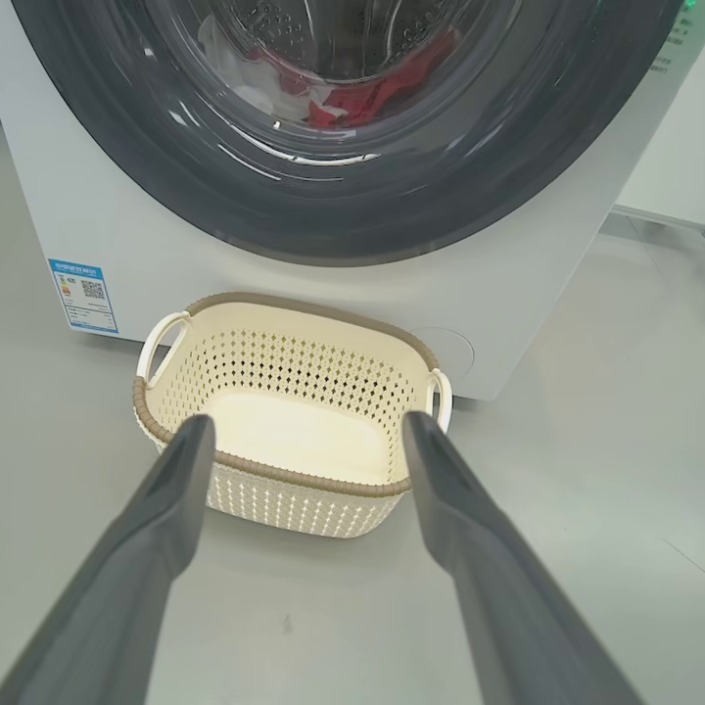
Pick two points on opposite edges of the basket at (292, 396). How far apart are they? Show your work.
Actual size ~ 24.4 cm
Edge pixels: (262, 522), (314, 306)
Size in pixels = sqrt((314 - 262)**2 + (522 - 306)**2) = 222 px
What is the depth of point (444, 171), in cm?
39.4
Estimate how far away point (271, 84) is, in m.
0.464
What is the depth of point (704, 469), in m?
0.656
